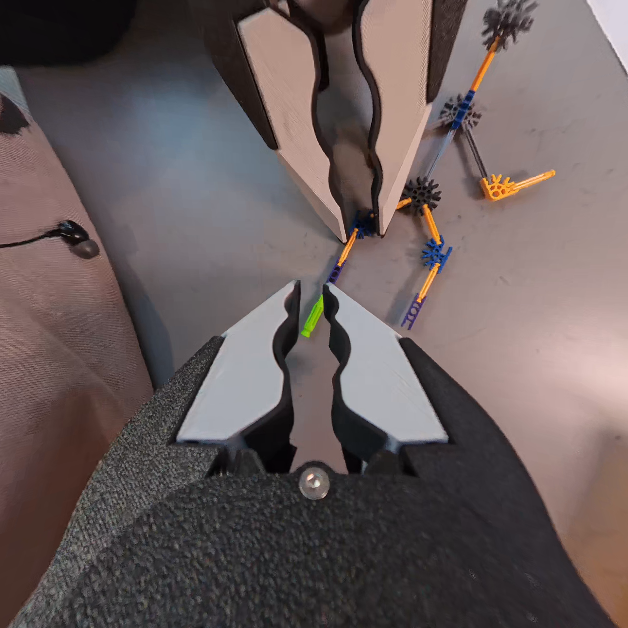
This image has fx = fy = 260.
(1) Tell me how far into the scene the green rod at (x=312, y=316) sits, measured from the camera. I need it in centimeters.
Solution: Estimated at 16.6 cm.
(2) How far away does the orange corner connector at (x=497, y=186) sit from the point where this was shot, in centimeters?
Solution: The depth is 15.4 cm.
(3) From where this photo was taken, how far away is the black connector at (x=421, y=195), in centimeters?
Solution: Maybe 16.0 cm.
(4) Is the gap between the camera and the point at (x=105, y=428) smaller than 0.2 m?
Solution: Yes
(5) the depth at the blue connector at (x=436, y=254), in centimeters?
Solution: Estimated at 15.8 cm.
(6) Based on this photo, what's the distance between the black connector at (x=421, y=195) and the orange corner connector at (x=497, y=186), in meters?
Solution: They're about 0.043 m apart.
